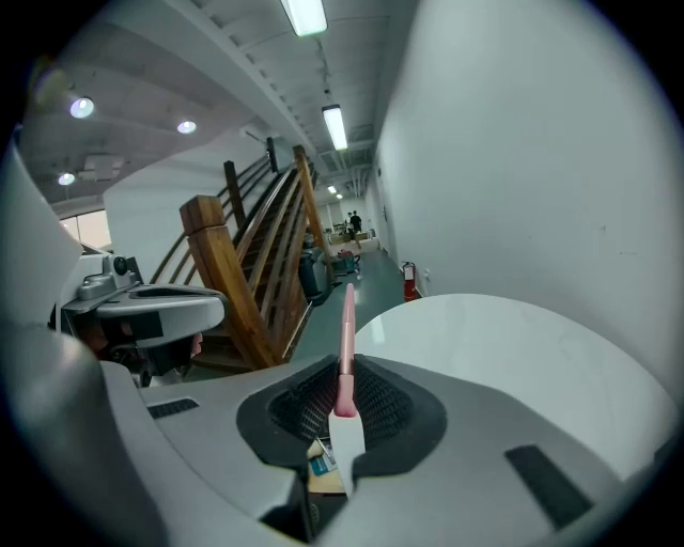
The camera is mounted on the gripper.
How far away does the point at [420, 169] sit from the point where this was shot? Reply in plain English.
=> 108 centimetres or so.
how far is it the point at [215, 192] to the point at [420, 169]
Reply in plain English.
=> About 303 centimetres.
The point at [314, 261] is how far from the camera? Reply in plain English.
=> The point at [314, 261] sits about 214 centimetres away.
